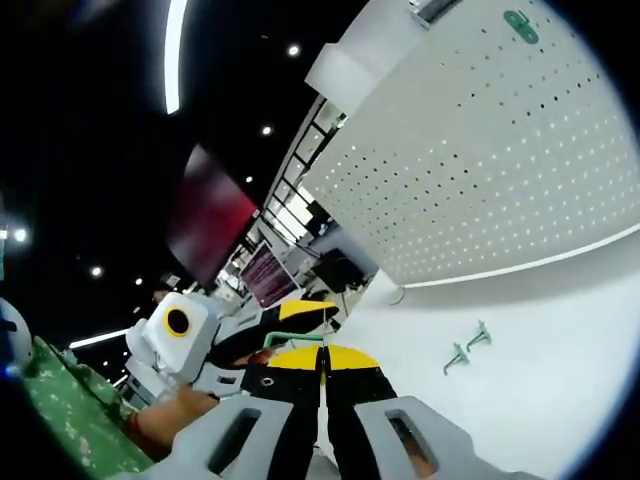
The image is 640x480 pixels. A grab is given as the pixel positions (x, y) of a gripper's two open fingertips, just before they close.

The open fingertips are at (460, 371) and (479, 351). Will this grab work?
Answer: No

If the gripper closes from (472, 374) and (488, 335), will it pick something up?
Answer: No

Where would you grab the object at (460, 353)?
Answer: [[453, 360], [469, 346]]

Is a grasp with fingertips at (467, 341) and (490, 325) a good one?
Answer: Yes

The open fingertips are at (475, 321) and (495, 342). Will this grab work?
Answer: Yes

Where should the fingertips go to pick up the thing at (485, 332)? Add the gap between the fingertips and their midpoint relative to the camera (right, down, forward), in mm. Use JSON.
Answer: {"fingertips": [[466, 345], [493, 326]], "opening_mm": 53, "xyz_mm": [240, 136, 237]}

